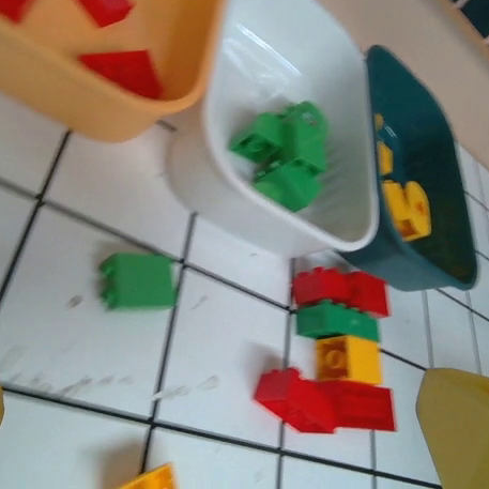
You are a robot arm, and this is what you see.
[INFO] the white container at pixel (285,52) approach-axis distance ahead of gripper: 38.8cm
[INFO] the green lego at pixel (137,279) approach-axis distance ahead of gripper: 13.8cm
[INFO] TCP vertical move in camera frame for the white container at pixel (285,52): Up
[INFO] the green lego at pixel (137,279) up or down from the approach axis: Down
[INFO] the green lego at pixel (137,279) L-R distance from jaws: 4.0cm to the left
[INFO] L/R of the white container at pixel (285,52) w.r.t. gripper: Right
